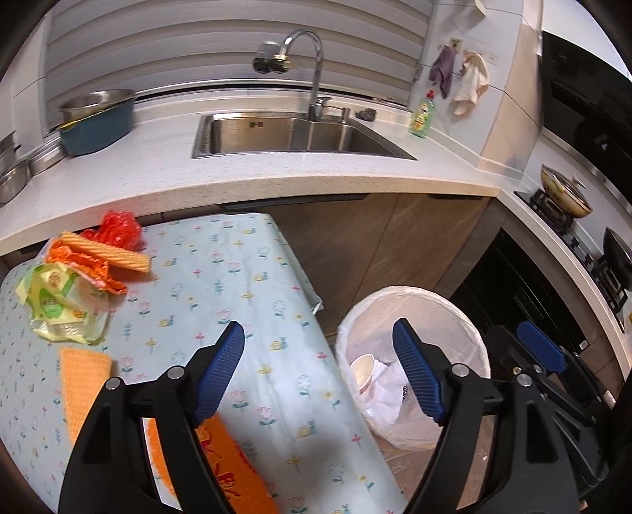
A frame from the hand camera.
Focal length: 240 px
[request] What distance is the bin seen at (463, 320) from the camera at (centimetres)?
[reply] about 33.6 centimetres
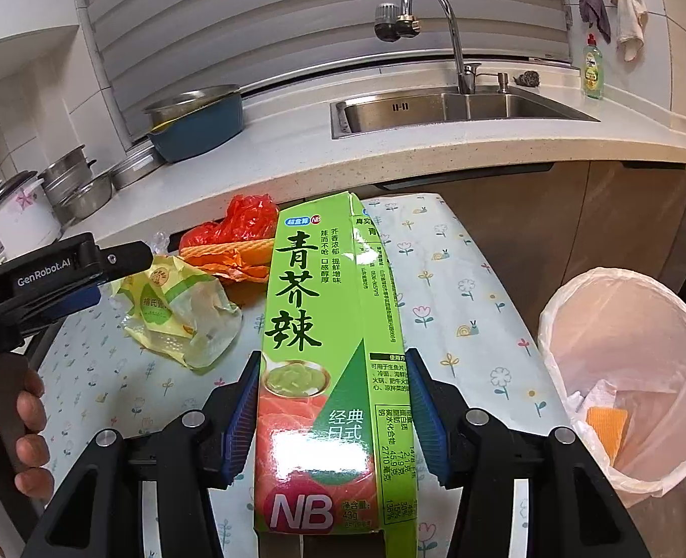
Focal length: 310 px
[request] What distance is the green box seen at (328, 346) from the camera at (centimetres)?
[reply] about 11.1 centimetres
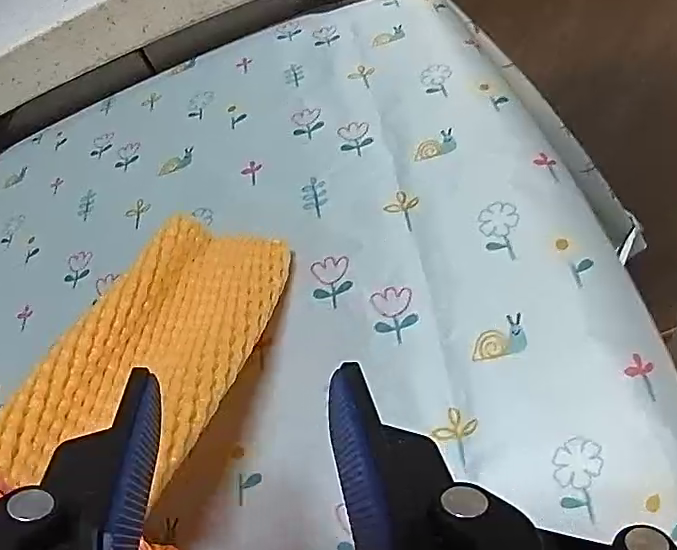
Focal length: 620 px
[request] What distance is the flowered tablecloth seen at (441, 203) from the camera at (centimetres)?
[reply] about 24.5 centimetres
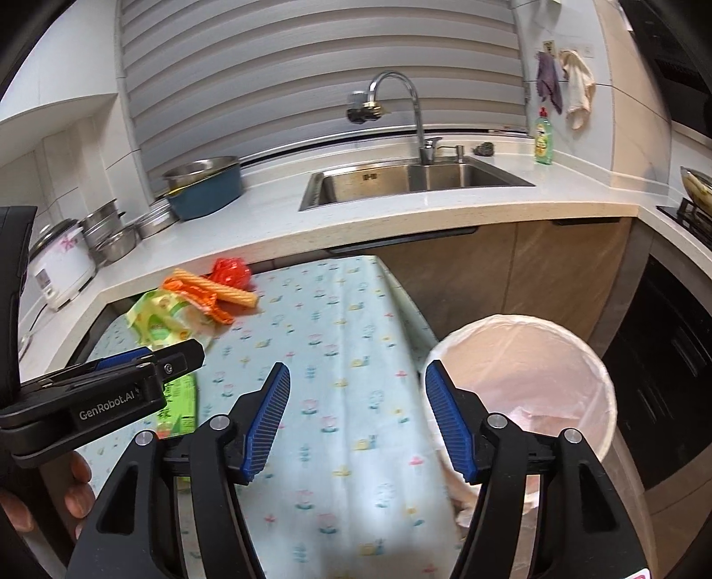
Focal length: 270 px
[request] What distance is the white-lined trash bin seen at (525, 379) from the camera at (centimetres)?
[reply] about 36.9 centimetres
